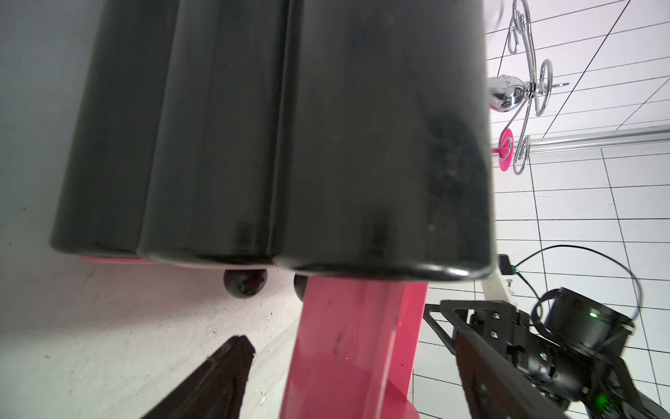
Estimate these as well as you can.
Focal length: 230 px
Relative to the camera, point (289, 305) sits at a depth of 0.288 m.
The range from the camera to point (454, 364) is 0.626 m.
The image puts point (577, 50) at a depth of 0.442 m.
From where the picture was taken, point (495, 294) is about 0.295 m away.
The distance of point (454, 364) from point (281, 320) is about 0.575 m.
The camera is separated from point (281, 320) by 0.273 m.
